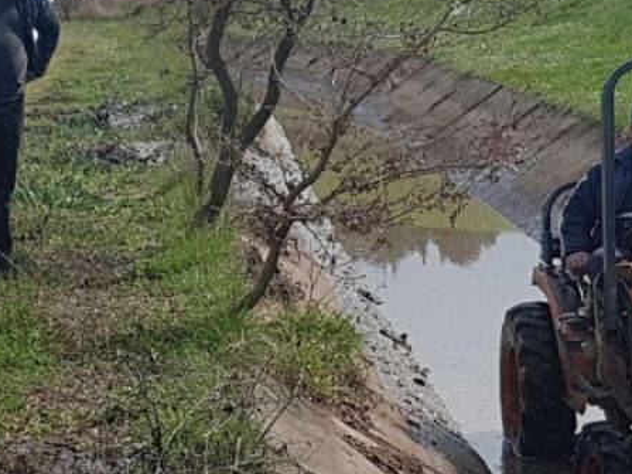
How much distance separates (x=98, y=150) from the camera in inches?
646

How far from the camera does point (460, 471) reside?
10261 millimetres

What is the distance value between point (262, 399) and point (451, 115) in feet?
56.8

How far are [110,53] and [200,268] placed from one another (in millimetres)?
22007

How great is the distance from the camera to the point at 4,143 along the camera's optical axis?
10.3m

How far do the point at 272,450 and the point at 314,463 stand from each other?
0.65 metres

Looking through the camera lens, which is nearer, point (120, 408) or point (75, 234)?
point (120, 408)

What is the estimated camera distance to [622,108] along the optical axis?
20.5 m

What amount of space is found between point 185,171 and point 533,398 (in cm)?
460

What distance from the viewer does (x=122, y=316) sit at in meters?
9.55

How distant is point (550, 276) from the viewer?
10.1 m

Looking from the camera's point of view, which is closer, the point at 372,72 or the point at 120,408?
the point at 120,408

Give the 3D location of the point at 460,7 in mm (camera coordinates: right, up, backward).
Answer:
(846, 1343, -10530)

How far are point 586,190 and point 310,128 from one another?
227 centimetres

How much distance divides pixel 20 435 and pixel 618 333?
9.61ft

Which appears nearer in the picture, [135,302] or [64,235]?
[135,302]

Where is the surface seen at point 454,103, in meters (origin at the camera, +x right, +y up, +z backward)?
(2.01, 1.93, -26.03)

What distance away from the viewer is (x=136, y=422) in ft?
24.8

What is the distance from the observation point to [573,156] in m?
19.9

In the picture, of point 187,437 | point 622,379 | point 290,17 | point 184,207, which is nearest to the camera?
point 187,437

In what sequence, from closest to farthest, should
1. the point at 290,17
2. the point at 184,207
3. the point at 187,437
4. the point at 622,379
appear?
the point at 187,437
the point at 622,379
the point at 290,17
the point at 184,207

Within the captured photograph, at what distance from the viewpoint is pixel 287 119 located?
24.2 metres

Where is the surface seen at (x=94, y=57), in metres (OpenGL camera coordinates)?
(-3.96, 3.21, -31.99)
